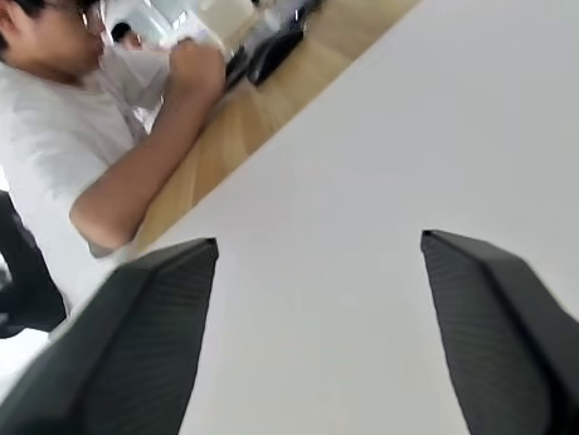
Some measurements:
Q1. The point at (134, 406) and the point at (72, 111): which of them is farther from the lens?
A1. point at (72, 111)

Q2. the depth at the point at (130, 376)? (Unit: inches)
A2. 2.4

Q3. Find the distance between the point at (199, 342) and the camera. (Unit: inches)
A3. 3.5

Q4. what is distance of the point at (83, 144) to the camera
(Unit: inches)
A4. 23.2

